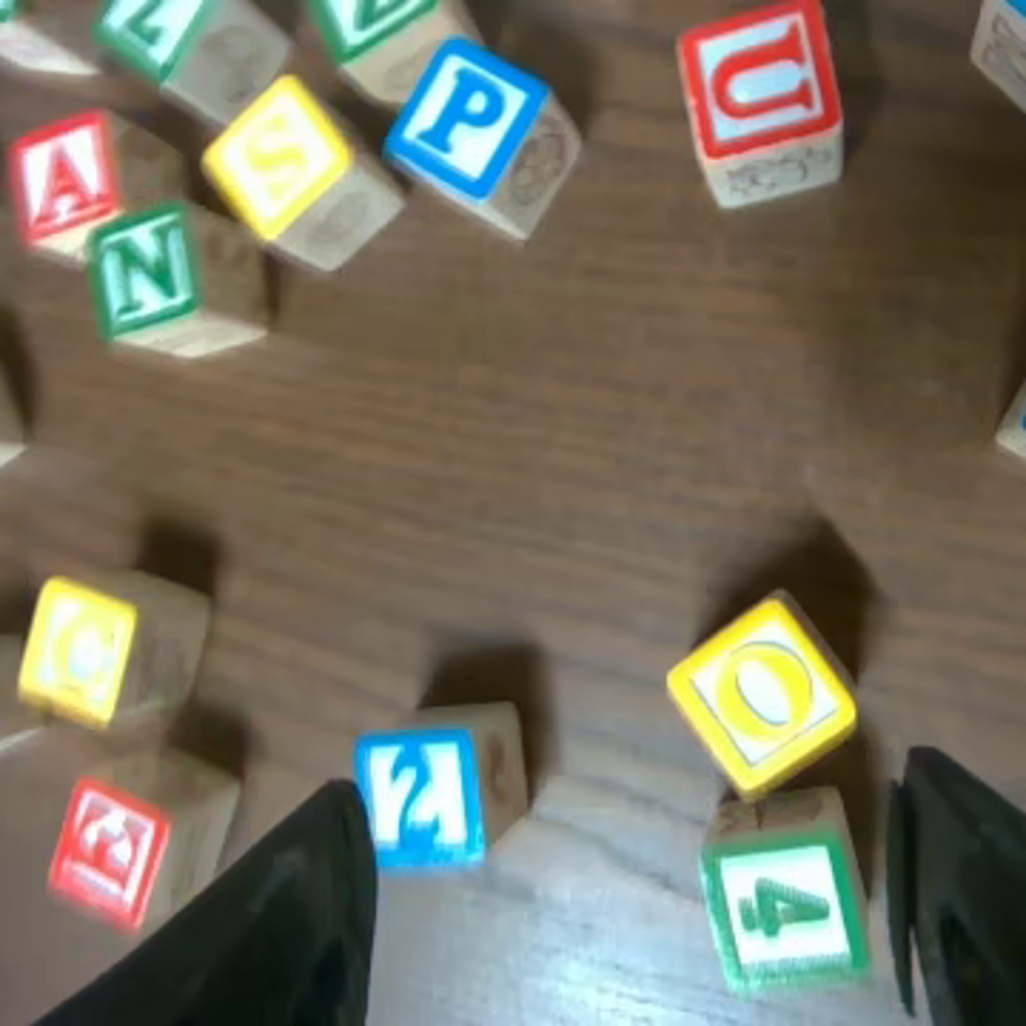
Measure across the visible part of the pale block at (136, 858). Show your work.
Actual size ≈ 4.4 cm
Edge pixels: (115, 922), (173, 749)
Size in the image = sqrt((173 - 115)^2 + (922 - 749)^2) = 182 px
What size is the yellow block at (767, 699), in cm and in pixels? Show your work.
Actual size ≈ 3.1 cm
Edge pixels: (722, 633), (811, 762)
Size in the image = sqrt((811 - 722)^2 + (762 - 633)^2) = 157 px
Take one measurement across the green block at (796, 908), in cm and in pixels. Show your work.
Actual size ≈ 3.1 cm
Edge pixels: (712, 917), (862, 902)
Size in the image = sqrt((862 - 712)^2 + (917 - 902)^2) = 151 px
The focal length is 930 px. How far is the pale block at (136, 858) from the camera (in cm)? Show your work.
Distance = focal length * actual size / size in the image = 930 * 4.4 / 182 = 22.5 cm
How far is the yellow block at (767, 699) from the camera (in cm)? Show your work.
Distance = focal length * actual size / size in the image = 930 * 3.1 / 157 = 18.4 cm
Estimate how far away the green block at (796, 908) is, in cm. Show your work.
Distance = focal length * actual size / size in the image = 930 * 3.1 / 151 = 19.1 cm
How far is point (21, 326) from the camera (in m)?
0.274
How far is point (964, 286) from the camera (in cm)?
21.1
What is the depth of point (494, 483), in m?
0.237
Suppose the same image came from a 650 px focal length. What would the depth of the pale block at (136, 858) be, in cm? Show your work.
Distance = focal length * actual size / size in the image = 650 * 4.4 / 182 = 15.7 cm
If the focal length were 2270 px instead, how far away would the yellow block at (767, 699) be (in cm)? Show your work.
Distance = focal length * actual size / size in the image = 2270 * 3.1 / 157 = 44.8 cm
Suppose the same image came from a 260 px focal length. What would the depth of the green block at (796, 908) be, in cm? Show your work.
Distance = focal length * actual size / size in the image = 260 * 3.1 / 151 = 5.3 cm
